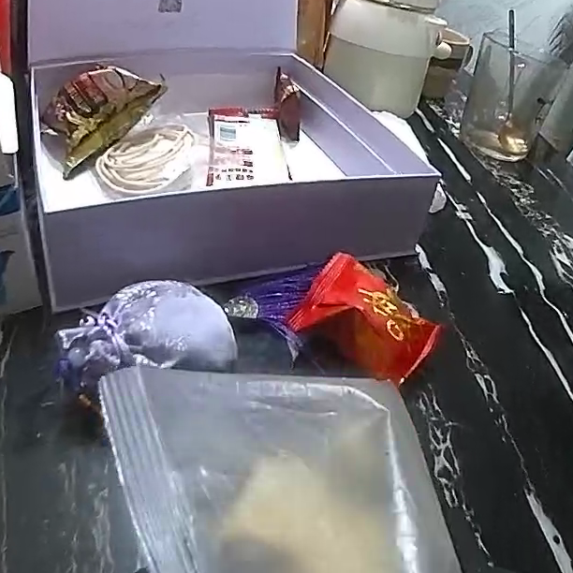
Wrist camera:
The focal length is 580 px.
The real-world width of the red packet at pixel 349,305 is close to 3.8 cm.
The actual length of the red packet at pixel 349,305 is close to 6.3 cm.
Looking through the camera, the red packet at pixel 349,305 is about 25.8 cm away.
